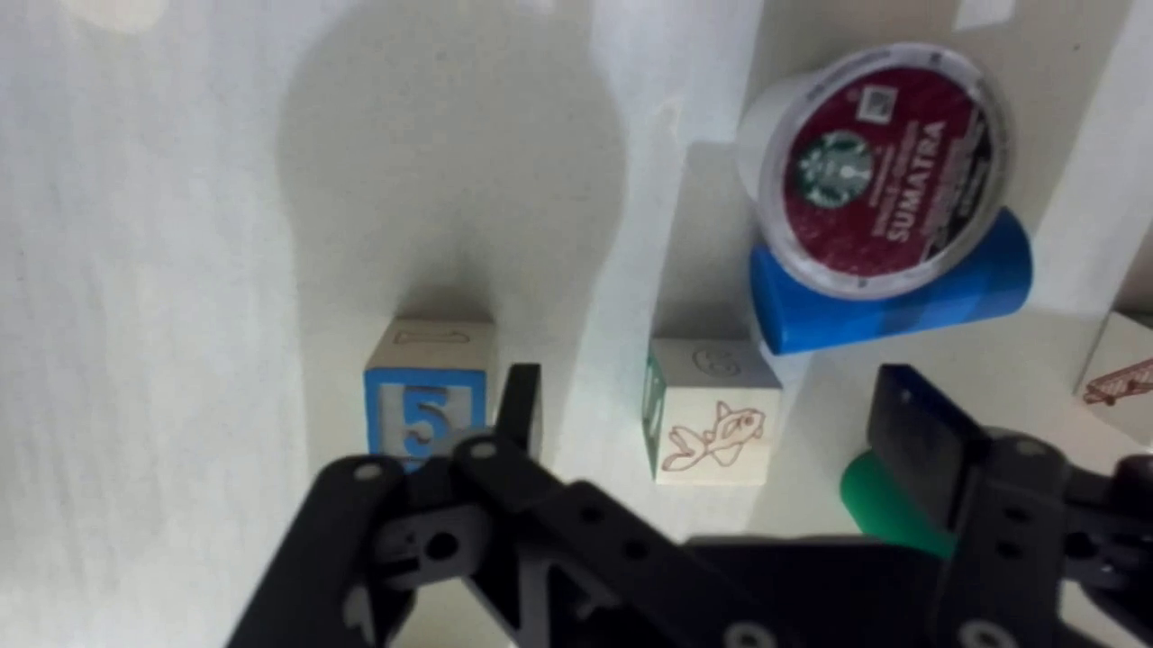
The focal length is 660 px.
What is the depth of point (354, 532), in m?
0.095
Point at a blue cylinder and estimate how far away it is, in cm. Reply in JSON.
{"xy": [955, 288], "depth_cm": 15.3}
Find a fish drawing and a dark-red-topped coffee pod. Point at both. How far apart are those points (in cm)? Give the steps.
Fish drawing: pixel (716, 431), depth ≈ 16.8 cm
Dark-red-topped coffee pod: pixel (891, 171), depth ≈ 12.7 cm
Difference in the image plane ≈ 6.2 cm
Depth difference = 16.8 − 12.7 = 4.1 cm
Distance = √(difference in the image plane² + depth difference²) = √(6.2² + 4.1²) = 7.4 cm
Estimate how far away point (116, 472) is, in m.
0.199
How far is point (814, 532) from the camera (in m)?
0.220
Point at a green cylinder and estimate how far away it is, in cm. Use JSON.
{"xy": [886, 504], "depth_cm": 19.0}
